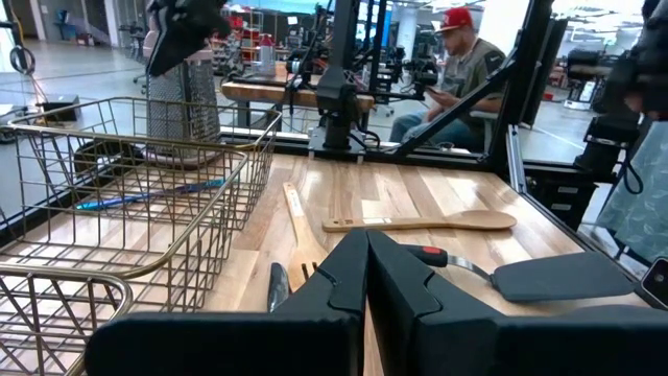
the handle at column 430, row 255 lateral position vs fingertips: 0.097 meters to the right
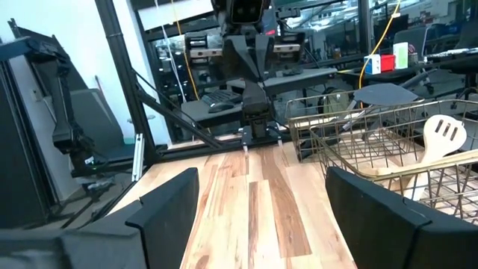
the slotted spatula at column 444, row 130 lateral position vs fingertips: 0.330 meters to the right
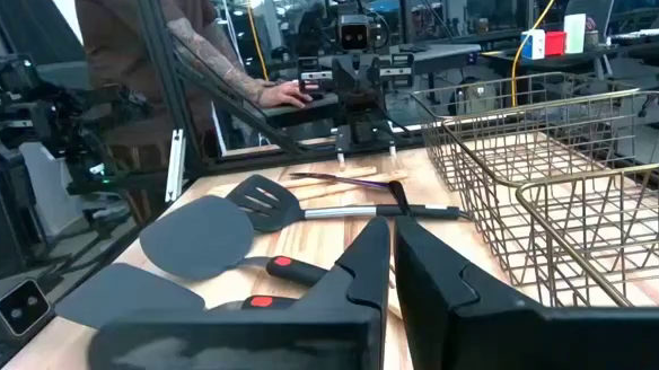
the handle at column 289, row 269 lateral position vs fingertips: 0.085 meters to the left
